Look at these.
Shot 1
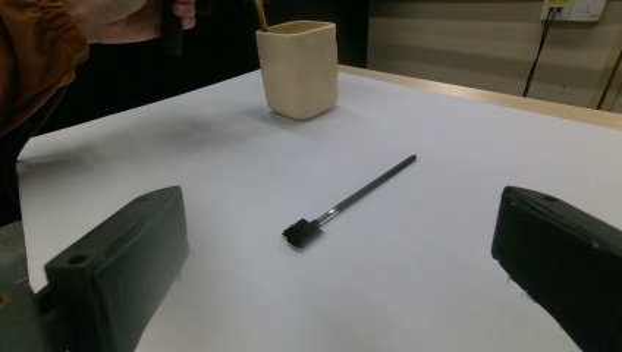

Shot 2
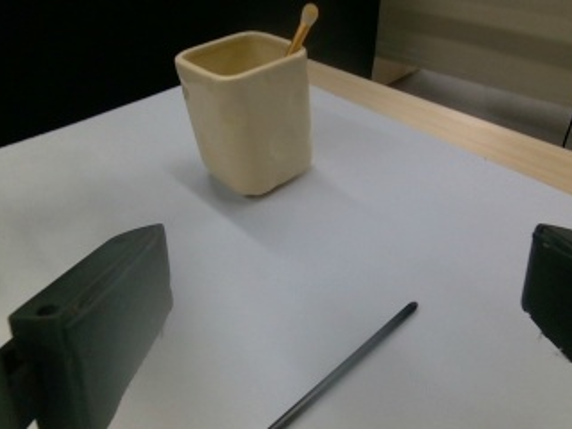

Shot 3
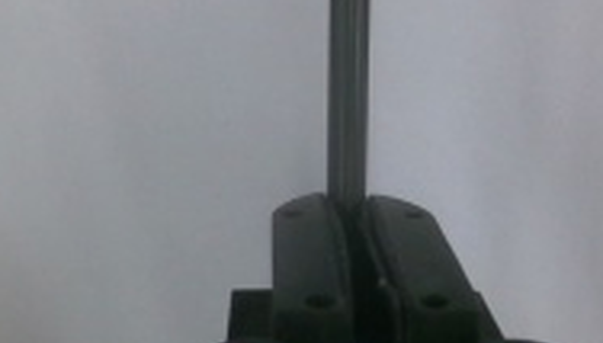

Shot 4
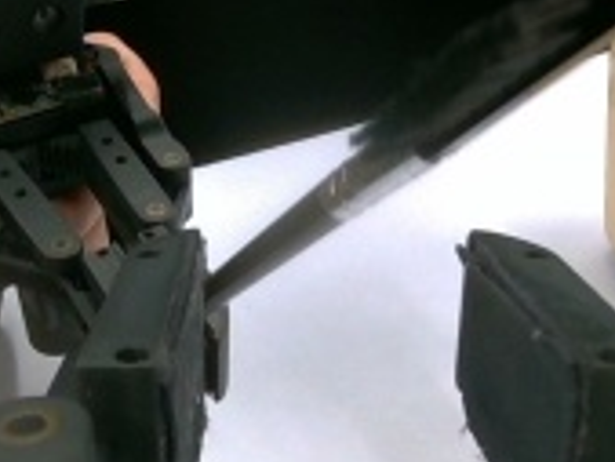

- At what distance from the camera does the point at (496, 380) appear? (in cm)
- 9.1 centimeters
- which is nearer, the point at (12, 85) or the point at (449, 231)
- the point at (12, 85)
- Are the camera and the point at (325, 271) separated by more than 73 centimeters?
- no
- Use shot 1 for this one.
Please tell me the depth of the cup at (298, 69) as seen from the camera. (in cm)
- 38.0 centimeters
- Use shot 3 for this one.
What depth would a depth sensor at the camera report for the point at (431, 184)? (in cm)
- 16.5 centimeters
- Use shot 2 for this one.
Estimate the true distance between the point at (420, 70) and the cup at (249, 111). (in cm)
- 148.4 centimeters
